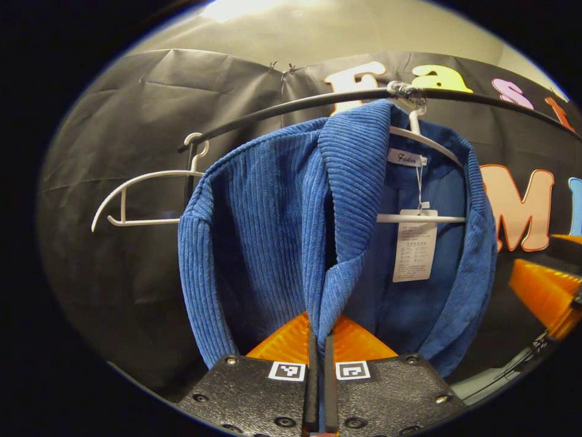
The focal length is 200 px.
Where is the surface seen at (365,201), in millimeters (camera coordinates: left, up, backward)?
(-39, 11, -96)

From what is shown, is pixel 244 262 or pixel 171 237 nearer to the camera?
pixel 244 262

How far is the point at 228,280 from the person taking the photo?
13.3 cm

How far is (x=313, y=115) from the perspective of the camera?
26.79 inches

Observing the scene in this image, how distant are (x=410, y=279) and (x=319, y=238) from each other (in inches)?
5.71

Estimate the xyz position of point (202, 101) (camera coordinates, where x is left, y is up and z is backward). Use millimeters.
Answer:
(329, 453, -503)

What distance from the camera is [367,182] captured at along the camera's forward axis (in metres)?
0.096

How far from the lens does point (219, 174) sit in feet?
0.388

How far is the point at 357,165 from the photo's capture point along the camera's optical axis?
96mm

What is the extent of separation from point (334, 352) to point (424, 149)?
0.694 ft

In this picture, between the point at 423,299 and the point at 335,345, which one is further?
the point at 423,299

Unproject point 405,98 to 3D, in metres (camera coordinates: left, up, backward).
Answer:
(-0.116, 0.152, -0.145)

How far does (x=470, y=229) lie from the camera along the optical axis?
0.421ft

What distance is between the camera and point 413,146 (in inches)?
5.99

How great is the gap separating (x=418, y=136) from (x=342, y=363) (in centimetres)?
20.6

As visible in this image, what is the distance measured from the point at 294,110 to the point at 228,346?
0.279m

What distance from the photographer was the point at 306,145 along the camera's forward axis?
115 millimetres

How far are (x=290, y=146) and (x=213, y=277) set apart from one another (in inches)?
4.05

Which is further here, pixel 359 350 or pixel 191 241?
pixel 191 241

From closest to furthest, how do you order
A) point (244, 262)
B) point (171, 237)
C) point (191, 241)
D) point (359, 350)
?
point (359, 350)
point (191, 241)
point (244, 262)
point (171, 237)

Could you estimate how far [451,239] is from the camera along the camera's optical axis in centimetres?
16.1

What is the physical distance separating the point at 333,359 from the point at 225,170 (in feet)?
0.445

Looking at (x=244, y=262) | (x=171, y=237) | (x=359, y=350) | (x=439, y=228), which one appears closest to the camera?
(x=359, y=350)
